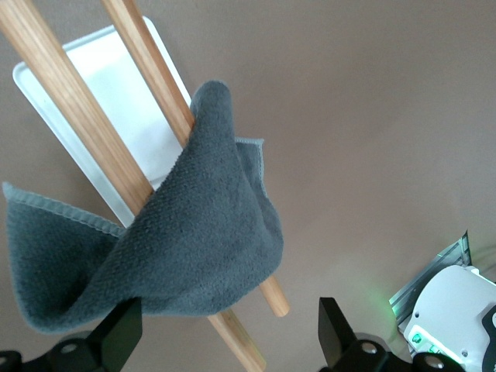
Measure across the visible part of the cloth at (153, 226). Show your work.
Actual size ~ 15.8 cm
Edge pixels: (15, 295), (262, 173)
Size in pixels = sqrt((262 - 15)**2 + (295 - 173)**2) = 275 px
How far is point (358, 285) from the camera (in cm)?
43.6
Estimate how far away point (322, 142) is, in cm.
33.7
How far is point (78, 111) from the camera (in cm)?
12.0
